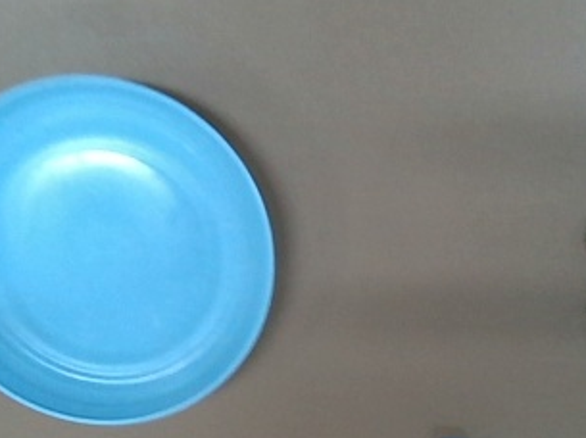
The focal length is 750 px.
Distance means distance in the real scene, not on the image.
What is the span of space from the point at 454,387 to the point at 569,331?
0.08m

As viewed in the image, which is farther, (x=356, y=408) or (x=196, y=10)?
(x=356, y=408)

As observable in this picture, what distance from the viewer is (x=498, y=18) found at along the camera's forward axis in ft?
1.35

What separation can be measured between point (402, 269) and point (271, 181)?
0.09m

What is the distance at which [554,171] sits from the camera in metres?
0.43

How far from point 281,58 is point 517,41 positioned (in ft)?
0.42

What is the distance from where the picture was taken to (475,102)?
0.42 meters

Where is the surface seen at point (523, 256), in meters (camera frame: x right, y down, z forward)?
(0.135, 0.022, 0.436)

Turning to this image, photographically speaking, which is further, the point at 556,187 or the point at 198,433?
the point at 198,433

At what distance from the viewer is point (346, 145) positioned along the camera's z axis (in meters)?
0.43

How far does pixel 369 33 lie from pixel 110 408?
0.857 ft

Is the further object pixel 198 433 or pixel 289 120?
pixel 198 433

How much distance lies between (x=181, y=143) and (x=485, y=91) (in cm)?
17.0

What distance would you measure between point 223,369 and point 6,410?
0.15 metres

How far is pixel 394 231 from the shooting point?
0.43 m

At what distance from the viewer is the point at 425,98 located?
421mm

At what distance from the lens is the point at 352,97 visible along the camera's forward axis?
1.383ft

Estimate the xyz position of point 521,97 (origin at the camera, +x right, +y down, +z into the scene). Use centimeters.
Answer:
(12.7, -6.7, 42.0)

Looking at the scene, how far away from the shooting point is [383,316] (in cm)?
44.4

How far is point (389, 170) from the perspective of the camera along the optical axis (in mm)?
428

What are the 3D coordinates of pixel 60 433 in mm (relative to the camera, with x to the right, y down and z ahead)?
(-148, 136, 462)
